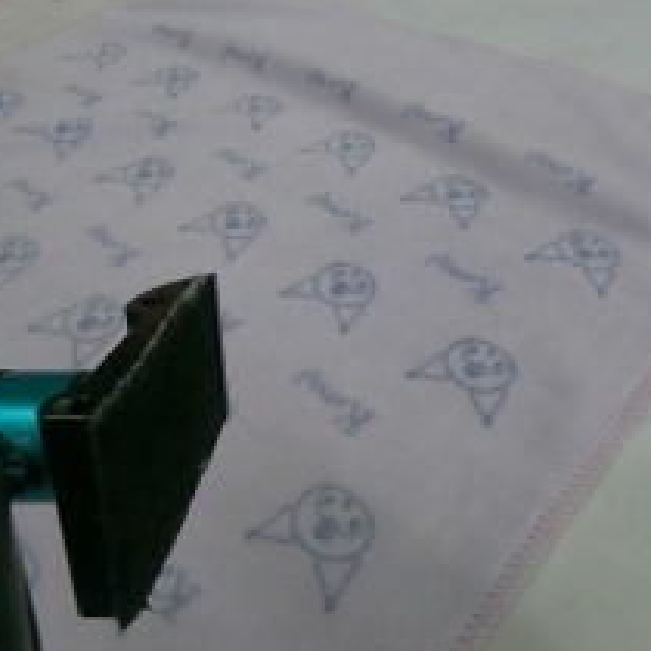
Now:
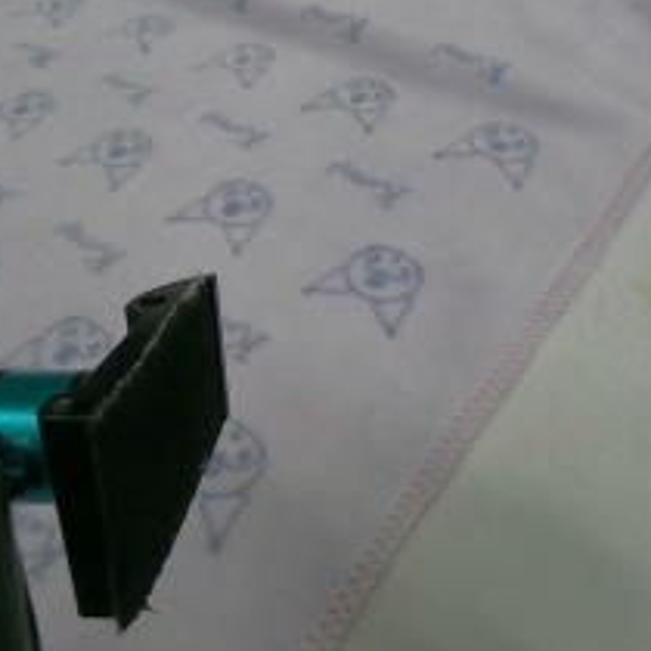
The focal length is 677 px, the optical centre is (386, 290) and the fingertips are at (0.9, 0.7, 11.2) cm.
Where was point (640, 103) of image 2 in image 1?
out of view
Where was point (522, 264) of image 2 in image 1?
[607, 368]
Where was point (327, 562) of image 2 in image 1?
[431, 631]
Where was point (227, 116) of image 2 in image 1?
[334, 199]
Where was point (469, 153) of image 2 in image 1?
[557, 258]
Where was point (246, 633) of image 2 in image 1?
out of view
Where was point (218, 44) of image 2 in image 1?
[324, 130]
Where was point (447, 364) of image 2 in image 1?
[539, 456]
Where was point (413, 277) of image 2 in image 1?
[507, 371]
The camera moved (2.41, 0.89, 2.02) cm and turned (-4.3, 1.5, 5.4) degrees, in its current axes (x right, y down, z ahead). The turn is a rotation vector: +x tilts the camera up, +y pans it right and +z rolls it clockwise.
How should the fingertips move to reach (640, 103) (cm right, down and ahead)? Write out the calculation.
Match in image 1: out of view, so can't triangulate
Estimated depth ≈ 21.2 cm
Right of the camera = (x − centre x) × depth / focal length = (640 − 386) × 21.2 / 677 = 8.0 cm
Down from the camera = (y − centre y) × depth / focal length = (103 − 290) × 21.2 / 677 = -5.9 cm
From the fingertips = (right, down, depth) − fingertips = (8.0, -5.9, 21.2) − (0.9, 0.7, 11.2) = (7.1, -6.6, 10.0) cm
Is that point where the fingertips would close? no
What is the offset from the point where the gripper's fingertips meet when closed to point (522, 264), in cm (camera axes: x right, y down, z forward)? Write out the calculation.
Match in image 1: (607, 368)
Lens distortion: small
With the camera's turn undone = (607, 368) rotated by (4.3, -1.5, -5.4) degrees = (590, 297)
Shift in x = 590 − 522 = 68 px
Pixels from centre = 590 − 386 = 204 px
Depth = (focal length × move right − pixels from centre × move ahead) / shift = (677 × 2.41 − 204 × 2.02) / 68 = (1631.57 − 412.08) / 68 = 1219.49 / 68 = 17.9 cm
Right of the camera = (x − centre x) × depth / focal length = (522 − 386) × 17.9 / 677 = 3.6 cm
Down from the camera = (y − centre y) × depth / focal length = (264 − 290) × 17.9 / 677 = -0.7 cm
From the fingertips = (right, down, depth) − fingertips = (3.6, -0.7, 17.9) − (0.9, 0.7, 11.2) = (2.7, -1.4, 6.7) cm
Is that point where the fingertips would close? no
